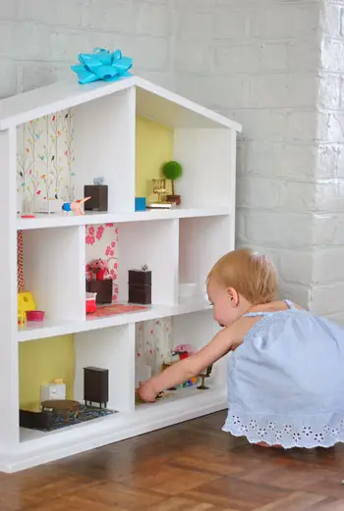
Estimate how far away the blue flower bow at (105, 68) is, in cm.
249.2
